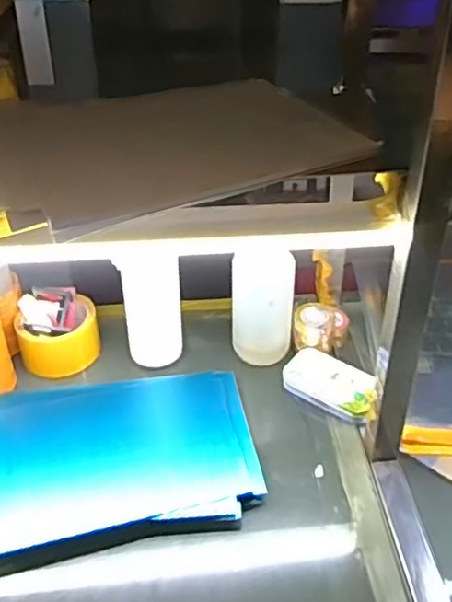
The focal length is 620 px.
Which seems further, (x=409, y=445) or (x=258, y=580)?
(x=409, y=445)

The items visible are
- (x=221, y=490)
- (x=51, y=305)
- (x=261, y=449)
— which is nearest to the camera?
(x=221, y=490)

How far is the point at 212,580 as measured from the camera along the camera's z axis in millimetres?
567

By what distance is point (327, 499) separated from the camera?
2.071 feet

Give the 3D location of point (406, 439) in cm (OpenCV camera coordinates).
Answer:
(19.4, 14.7, 67.5)

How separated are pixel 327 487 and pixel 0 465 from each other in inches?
12.80

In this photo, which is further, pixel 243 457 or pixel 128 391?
pixel 128 391

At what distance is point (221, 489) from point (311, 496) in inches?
3.58

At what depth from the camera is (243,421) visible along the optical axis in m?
0.690

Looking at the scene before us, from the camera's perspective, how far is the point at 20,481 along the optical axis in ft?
2.046

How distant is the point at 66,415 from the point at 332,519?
0.298 meters

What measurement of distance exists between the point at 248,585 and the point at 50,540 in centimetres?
18.2

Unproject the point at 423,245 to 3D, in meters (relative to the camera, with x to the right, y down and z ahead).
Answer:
(0.161, -0.046, 0.500)

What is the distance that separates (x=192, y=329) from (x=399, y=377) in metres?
0.273

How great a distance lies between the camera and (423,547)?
0.583m

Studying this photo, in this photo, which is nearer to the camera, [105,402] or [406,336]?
[406,336]

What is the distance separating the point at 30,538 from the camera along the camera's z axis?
0.584 meters

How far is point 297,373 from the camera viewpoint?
0.740m

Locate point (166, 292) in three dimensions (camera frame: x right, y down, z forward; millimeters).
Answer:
(-69, -11, 736)

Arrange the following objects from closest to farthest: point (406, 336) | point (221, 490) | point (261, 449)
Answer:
point (406, 336)
point (221, 490)
point (261, 449)

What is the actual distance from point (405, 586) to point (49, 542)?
319 mm

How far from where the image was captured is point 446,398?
0.739 m

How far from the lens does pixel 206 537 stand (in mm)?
602
